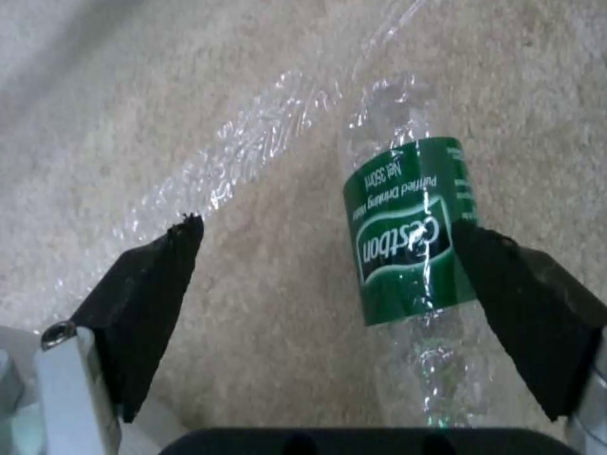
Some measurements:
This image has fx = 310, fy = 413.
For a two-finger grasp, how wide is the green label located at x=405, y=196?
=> The green label located at x=405, y=196: about 5.2 cm.
